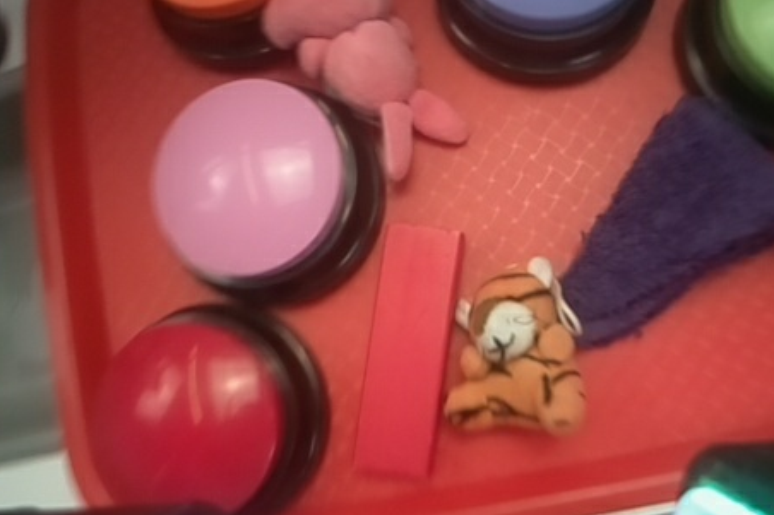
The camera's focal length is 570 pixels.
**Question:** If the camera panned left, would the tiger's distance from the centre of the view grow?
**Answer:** Yes.

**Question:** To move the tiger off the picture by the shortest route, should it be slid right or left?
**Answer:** Right.

